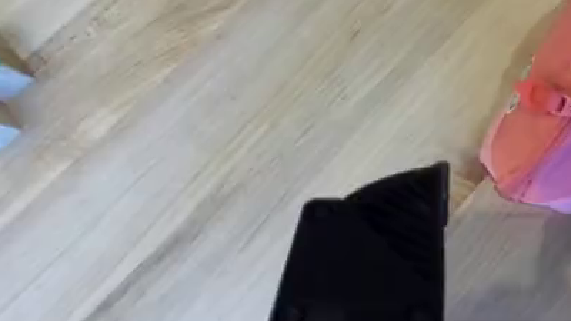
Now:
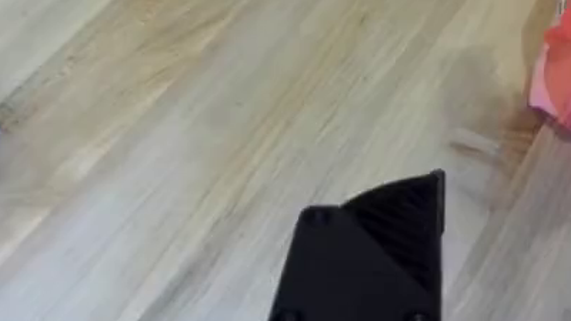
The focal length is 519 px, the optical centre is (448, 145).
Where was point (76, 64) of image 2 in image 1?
[99, 26]
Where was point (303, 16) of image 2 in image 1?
[302, 20]
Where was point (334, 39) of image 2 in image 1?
[326, 50]
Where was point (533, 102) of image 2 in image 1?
[481, 157]
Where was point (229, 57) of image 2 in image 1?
[231, 49]
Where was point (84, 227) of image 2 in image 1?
[98, 183]
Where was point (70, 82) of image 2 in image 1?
[93, 43]
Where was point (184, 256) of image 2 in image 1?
[174, 225]
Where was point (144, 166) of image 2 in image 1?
[150, 139]
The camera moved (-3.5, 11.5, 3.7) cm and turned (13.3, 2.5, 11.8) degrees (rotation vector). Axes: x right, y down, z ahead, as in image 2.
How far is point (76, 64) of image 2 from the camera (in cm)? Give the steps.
Same point in image 1: (99, 26)
Lens distortion: small
Without the rotation = (99, 26) rotated by (-13.3, -2.5, -11.8) degrees = (64, 223)
Shift in y = 223 - 64 = 159 px
Pixels from centre = 223 - 145 = 78 px
Depth = (focal length · move down - pixels from centre · move ahead) / shift = (519 · 11.5 - 78 · 3.7) / 159 = (5968.5 - 288.6) / 159 = 5679.9 / 159 = 35.7 cm
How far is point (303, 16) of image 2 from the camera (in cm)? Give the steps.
Same point in image 1: (302, 20)
Lens distortion: small
Without the rotation = (302, 20) rotated by (-13.3, -2.5, -11.8) degrees = (271, 175)
Shift in y = 175 - 16 = 159 px
Pixels from centre = 175 - 145 = 30 px
Depth = (focal length · move down - pixels from centre · move ahead) / shift = (519 · 11.5 - 30 · 3.7) / 159 = (5968.5 - 111) / 159 = 5857.5 / 159 = 36.8 cm
